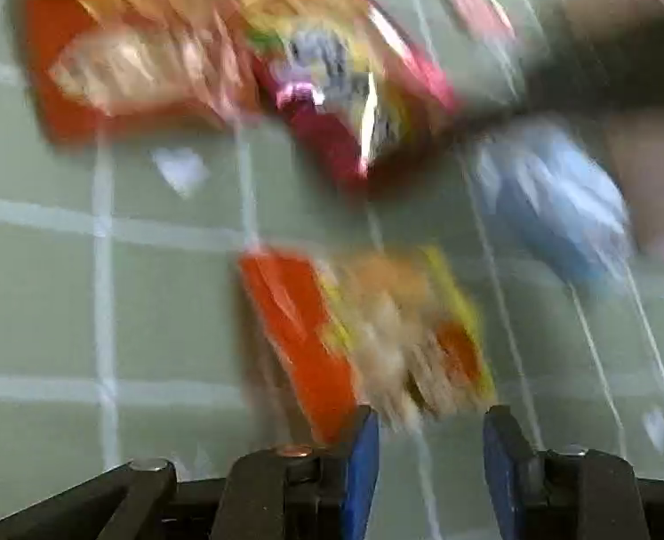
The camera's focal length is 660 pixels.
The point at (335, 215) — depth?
0.230 meters

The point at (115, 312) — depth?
0.175 meters

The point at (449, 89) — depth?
0.280 meters

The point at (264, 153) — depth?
0.227 meters

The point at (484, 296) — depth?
0.247 meters

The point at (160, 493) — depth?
0.087 meters

